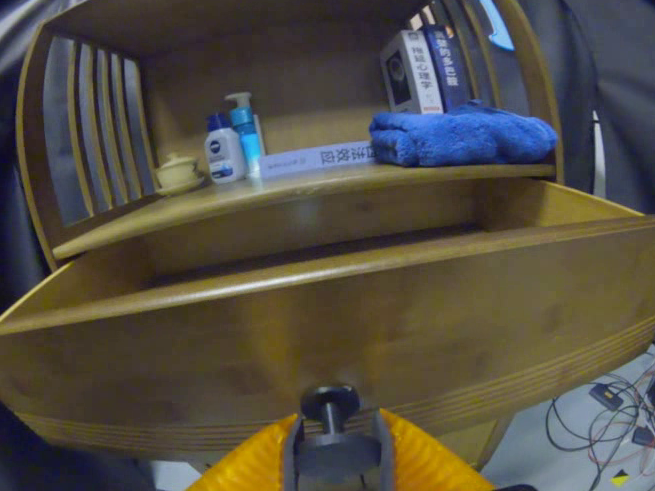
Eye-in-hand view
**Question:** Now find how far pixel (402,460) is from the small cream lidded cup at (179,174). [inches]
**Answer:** 20.8 inches

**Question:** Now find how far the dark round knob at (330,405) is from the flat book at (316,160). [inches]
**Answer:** 14.9 inches

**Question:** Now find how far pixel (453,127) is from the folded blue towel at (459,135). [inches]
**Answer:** 0.4 inches

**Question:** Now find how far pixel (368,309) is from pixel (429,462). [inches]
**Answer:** 2.7 inches

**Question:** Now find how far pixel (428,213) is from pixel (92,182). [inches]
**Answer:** 17.7 inches

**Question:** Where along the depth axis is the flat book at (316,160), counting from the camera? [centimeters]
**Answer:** 43.7 centimeters

